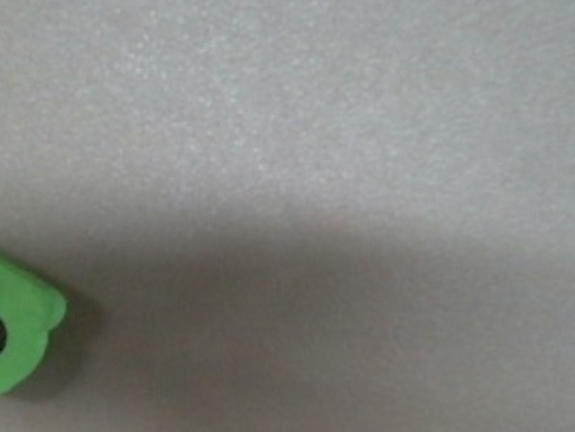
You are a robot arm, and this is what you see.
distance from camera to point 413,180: 15 centimetres
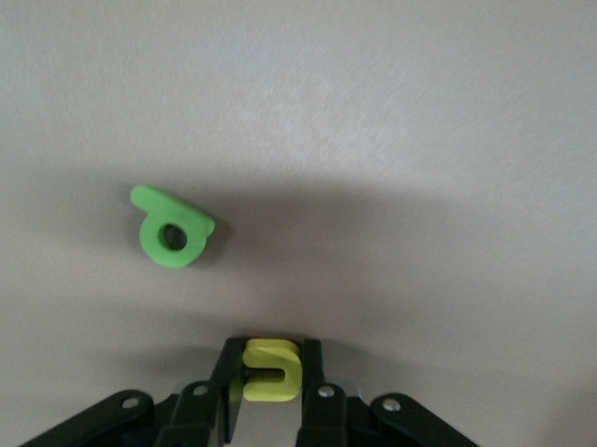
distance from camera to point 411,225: 15 centimetres
